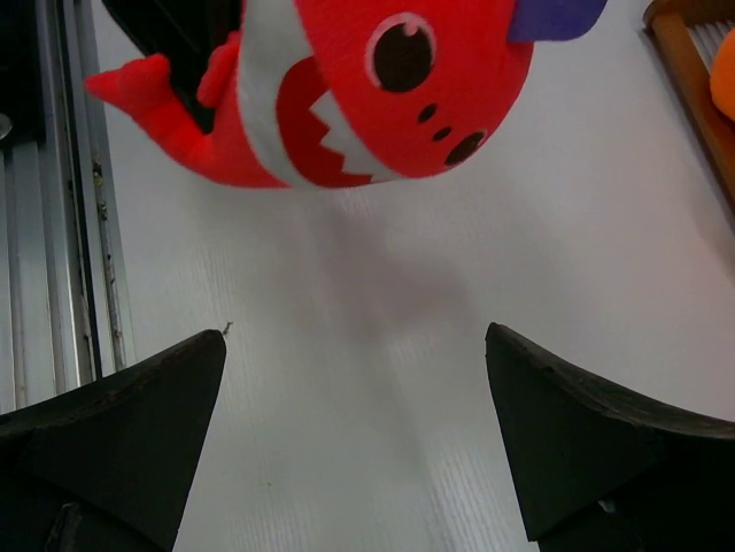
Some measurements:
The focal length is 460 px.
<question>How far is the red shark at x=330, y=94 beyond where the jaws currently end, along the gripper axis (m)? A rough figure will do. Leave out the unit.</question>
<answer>0.07</answer>
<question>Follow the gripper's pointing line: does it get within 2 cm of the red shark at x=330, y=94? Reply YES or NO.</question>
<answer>NO.</answer>
